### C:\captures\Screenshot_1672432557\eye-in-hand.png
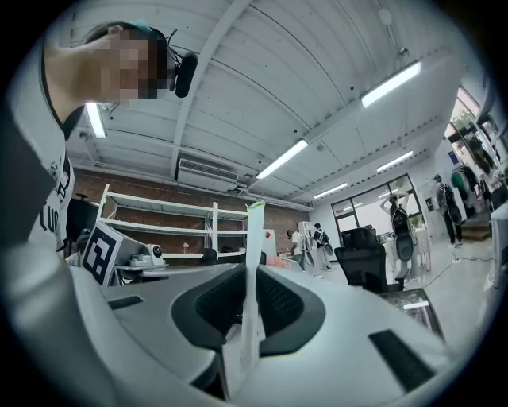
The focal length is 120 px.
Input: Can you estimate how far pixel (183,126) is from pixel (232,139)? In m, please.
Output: 0.78 m
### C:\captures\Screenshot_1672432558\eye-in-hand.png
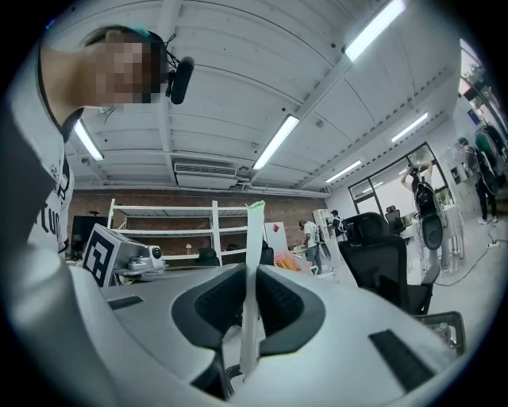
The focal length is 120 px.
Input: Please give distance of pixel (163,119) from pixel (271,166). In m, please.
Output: 2.27 m
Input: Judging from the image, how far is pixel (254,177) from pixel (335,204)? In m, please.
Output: 3.35 m
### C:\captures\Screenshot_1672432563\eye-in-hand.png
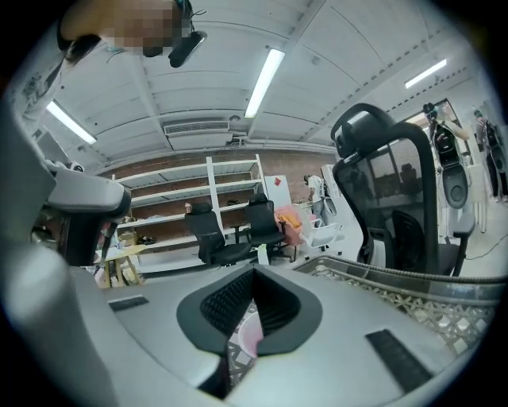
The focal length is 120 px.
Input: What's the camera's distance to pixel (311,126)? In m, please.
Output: 2.72 m
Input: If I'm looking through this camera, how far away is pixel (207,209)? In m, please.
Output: 1.54 m
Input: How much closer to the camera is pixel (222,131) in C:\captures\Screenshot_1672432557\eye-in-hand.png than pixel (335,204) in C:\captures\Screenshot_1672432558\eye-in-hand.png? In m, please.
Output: 2.32 m
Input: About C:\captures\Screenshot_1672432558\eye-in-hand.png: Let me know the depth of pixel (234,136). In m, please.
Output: 1.78 m
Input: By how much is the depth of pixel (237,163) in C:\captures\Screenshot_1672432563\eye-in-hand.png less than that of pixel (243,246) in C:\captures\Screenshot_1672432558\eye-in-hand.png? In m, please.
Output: 0.40 m
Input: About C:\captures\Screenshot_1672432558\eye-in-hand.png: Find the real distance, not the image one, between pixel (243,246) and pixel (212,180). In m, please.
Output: 1.54 m
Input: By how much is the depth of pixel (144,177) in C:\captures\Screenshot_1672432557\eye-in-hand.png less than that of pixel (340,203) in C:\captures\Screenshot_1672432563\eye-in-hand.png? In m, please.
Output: 0.97 m
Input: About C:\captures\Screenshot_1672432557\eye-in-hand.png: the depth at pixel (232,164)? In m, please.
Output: 2.18 m
